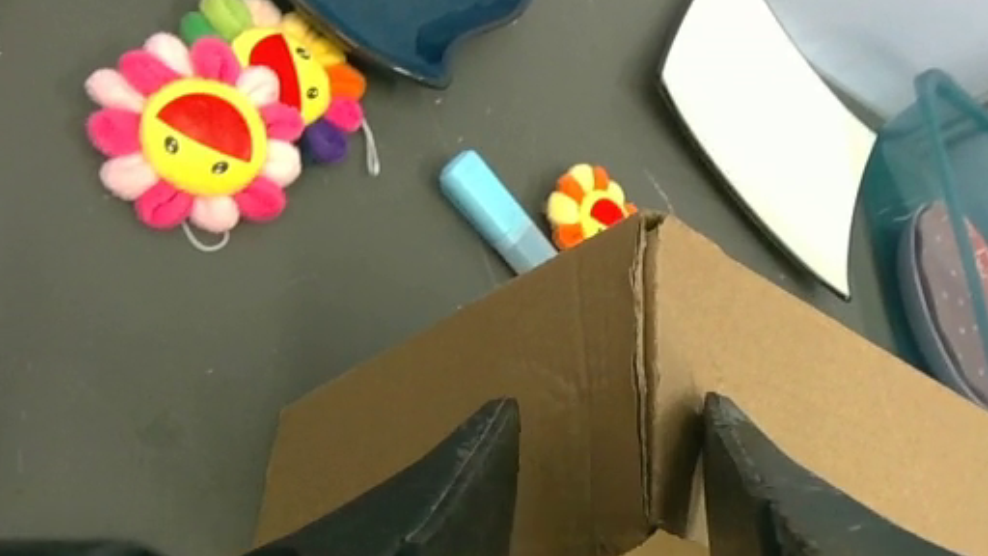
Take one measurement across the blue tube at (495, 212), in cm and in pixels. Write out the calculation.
Real size ~ 2.3 cm
Endpoints: (476, 230), (514, 197)
Size in the image = sqrt((514 - 476)**2 + (230 - 197)**2) = 50 px
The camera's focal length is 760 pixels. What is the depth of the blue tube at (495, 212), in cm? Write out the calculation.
Depth = focal length * real size / size in the image = 760 * 2.3 / 50 = 35.0 cm
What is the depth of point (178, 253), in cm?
25.8
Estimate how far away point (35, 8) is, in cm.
25.0
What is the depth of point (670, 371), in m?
0.14
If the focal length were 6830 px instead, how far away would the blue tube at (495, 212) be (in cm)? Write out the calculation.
Depth = focal length * real size / size in the image = 6830 * 2.3 / 50 = 314.2 cm
